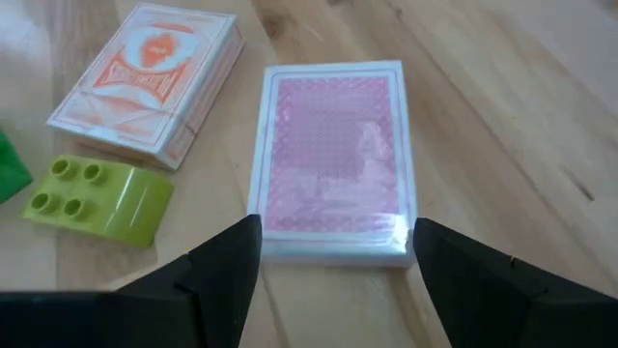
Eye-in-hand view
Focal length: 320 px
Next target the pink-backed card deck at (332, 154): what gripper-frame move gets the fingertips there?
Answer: Left by 1 mm, up by 18 mm, forward by 29 mm
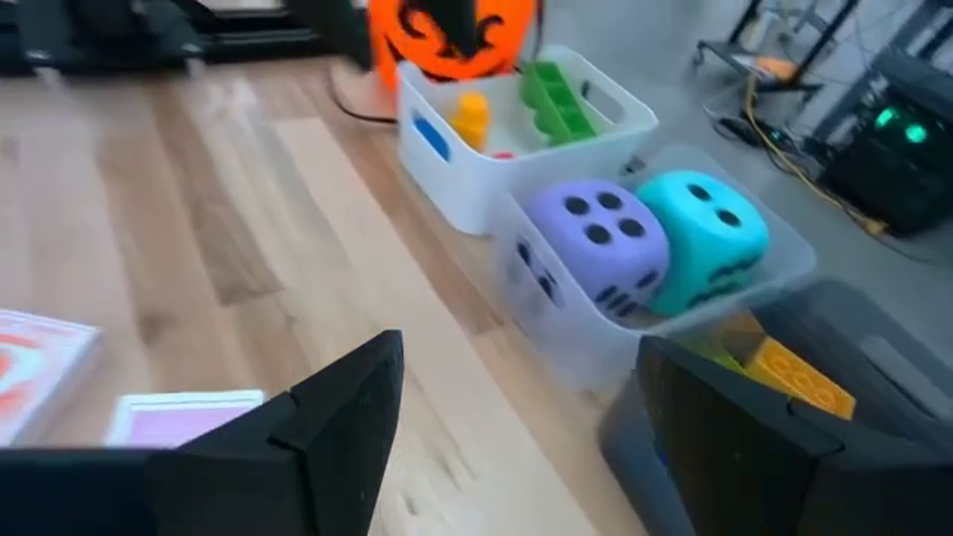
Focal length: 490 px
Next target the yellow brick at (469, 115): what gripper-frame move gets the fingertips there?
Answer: Left by 18 mm, up by 34 mm, forward by 328 mm
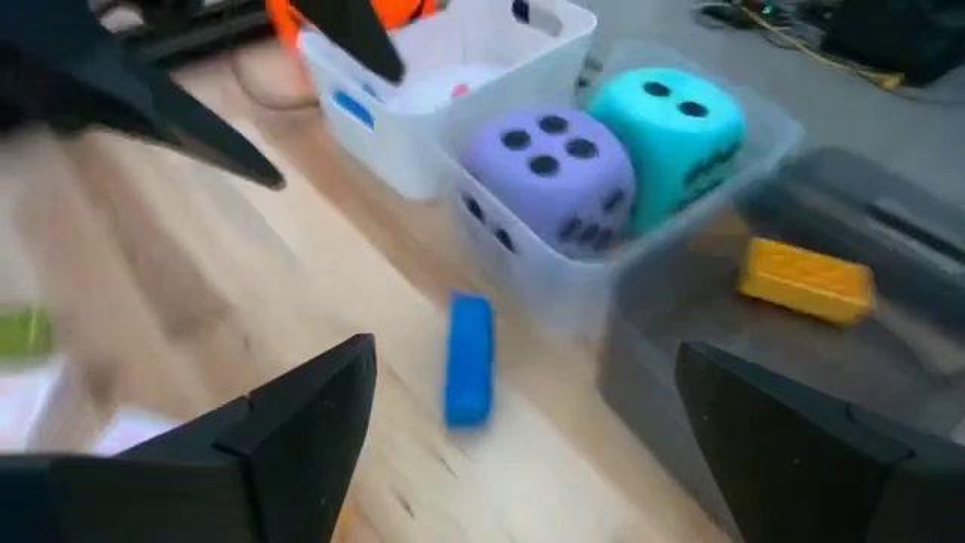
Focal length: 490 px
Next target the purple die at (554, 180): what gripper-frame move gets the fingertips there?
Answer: Right by 25 mm, up by 12 mm, forward by 158 mm
